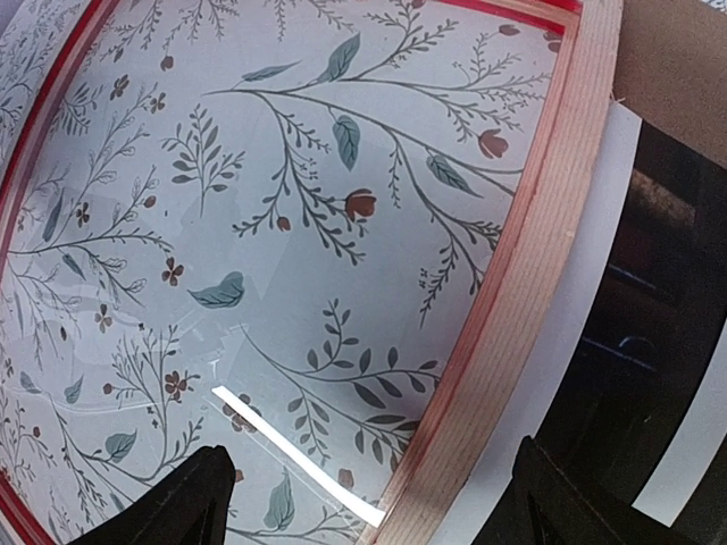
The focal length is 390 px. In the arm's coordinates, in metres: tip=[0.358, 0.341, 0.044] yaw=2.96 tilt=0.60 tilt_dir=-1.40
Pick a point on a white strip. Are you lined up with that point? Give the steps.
White strip: pixel (357, 505)
Going straight down, the gripper lands at: (393, 431)
Error right in the image ≈ -0.015 m
Error up in the image ≈ -0.031 m
Image right, in the arm's axes = (cos(yaw), sin(yaw)) = (cos(2.96), sin(2.96)) = (-0.984, 0.181)
Image up, in the arm's axes = (-sin(yaw), cos(yaw)) = (-0.181, -0.984)
Move = error right · image right + error up · image up = -0.015 · (-0.984, 0.181) + (-0.031) · (-0.181, -0.984) = (0.020, 0.028) m
Goal = tip + move = (0.358, 0.341) + (0.020, 0.028) = (0.378, 0.369) m
Length of the move = √(0.020² + 0.028²) = 0.034 m
Lined up (within 0.02 m)? 0.034 ≥ 0.02, so no
